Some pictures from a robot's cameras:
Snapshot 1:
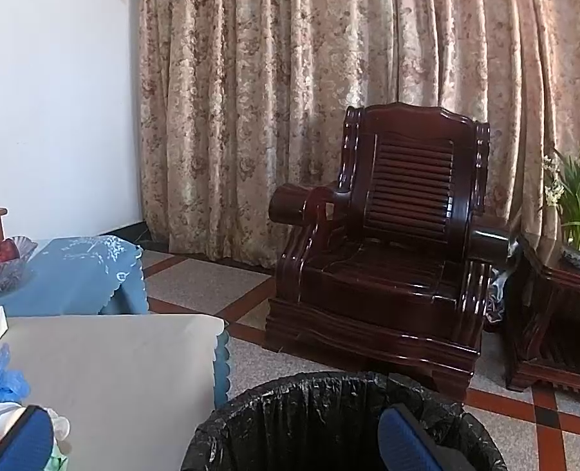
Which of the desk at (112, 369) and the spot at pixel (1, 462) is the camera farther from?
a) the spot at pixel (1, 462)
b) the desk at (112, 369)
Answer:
b
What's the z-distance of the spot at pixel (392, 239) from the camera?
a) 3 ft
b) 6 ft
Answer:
b
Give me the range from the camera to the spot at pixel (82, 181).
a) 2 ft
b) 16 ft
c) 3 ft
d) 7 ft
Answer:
d
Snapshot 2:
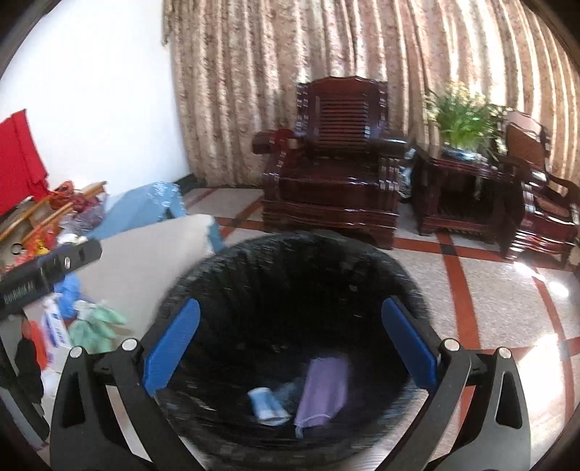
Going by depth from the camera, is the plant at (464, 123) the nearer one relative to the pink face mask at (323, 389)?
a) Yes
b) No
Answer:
b
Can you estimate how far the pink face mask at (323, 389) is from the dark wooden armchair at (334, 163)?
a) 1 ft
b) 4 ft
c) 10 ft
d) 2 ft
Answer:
b
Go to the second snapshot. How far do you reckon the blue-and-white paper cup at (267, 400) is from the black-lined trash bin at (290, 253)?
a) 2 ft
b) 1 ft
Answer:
b
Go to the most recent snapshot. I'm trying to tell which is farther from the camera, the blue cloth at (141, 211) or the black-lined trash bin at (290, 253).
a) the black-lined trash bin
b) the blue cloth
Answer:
b
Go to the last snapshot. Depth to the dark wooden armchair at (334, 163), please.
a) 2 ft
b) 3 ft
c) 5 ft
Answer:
c
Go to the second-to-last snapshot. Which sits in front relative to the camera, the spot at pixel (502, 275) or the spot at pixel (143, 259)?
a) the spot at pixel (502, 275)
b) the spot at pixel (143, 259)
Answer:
a
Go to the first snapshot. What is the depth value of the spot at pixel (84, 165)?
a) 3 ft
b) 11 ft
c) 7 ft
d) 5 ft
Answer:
c
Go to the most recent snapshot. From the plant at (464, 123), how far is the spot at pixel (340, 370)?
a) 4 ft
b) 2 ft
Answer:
a
